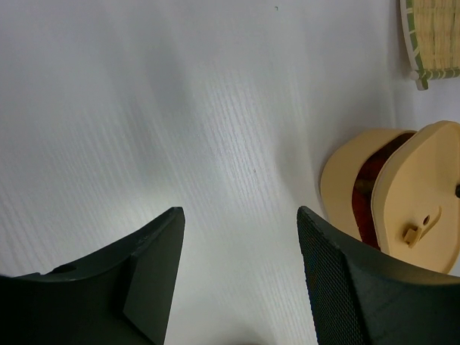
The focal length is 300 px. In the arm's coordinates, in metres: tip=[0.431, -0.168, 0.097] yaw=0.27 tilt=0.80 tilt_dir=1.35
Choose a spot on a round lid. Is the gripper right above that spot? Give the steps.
Round lid: pixel (418, 211)
Spot straight below the gripper: (193, 184)
Gap right in the image ~ 0.170 m
Gap up in the image ~ -0.027 m
Image right, in the arm's axes = (cos(yaw), sin(yaw)) = (cos(0.27), sin(0.27)) = (0.964, 0.267)
Image up, in the arm's axes = (-sin(yaw), cos(yaw)) = (-0.267, 0.964)
Move = gap right * image right + gap up * image up = 0.170 * (0.964, 0.267) + (-0.027) * (-0.267, 0.964) = (0.171, 0.019) m
Target = tip + move = (0.431, -0.168) + (0.171, 0.019) = (0.602, -0.149) m
Distance to move = sqrt(0.171**2 + 0.019**2) = 0.172 m
Lined up (within 0.02 m)? 0.172 >= 0.02, so no
